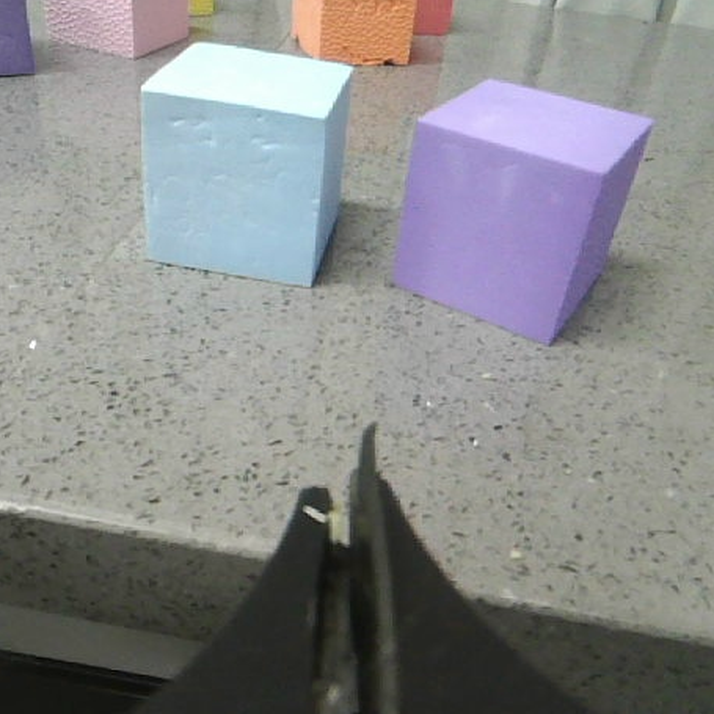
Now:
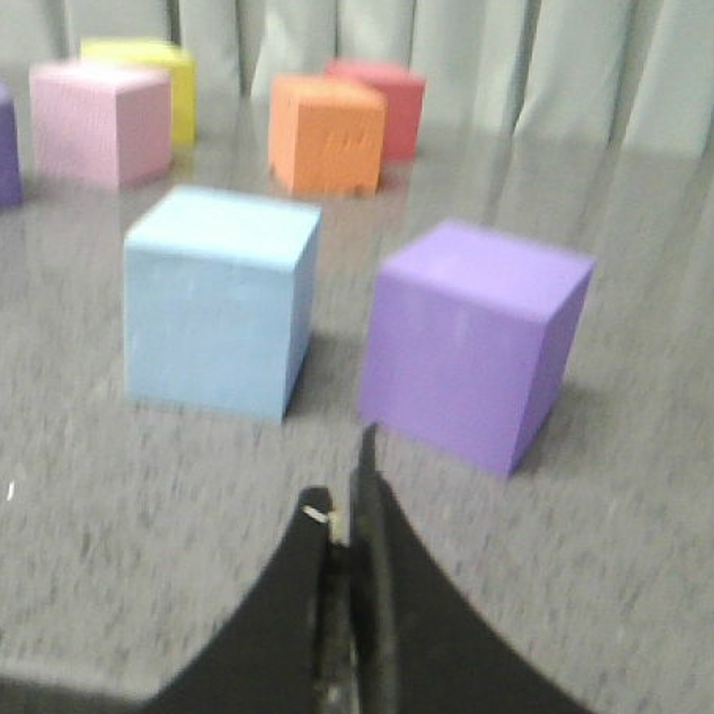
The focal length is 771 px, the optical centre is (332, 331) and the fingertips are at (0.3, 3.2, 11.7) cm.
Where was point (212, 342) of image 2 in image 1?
[238, 202]
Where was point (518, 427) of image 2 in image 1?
[565, 291]
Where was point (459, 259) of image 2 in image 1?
[505, 113]
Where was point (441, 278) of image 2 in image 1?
[486, 134]
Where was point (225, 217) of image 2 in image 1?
[249, 71]
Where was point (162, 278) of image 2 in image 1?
[182, 130]
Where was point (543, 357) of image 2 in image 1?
[596, 217]
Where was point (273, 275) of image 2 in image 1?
[302, 131]
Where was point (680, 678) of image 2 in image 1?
out of view
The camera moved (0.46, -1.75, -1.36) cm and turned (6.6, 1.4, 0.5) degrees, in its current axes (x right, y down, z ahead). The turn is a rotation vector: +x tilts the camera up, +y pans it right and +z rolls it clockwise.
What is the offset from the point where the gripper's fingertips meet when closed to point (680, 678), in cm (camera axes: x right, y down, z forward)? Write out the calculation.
Match in image 1: out of view, so can't triangulate
Depth by eye ≈ 19.8 cm
Right of the camera ≈ 8.8 cm
Down from the camera ≈ 8.8 cm
Offset = (right, down, depth) − fingertips = (8.8, 8.8, 19.8) − (0.3, 3.2, 11.7) = (8.5, 5.6, 8.1) cm
Is that point where the fingertips would close? no
